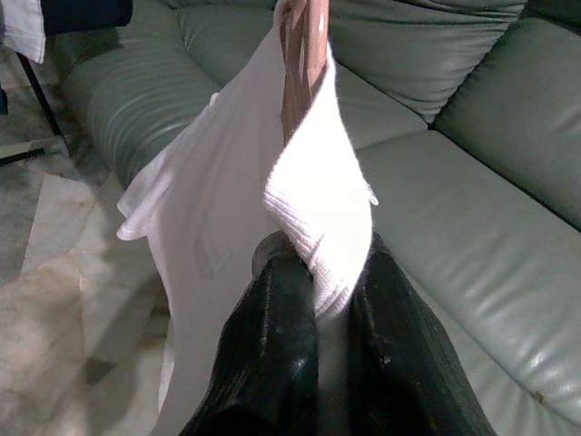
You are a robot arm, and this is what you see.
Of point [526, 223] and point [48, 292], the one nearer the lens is point [526, 223].
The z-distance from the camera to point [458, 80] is 0.67 meters.
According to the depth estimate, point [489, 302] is 0.43 meters from the camera.
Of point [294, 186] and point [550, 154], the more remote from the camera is point [550, 154].
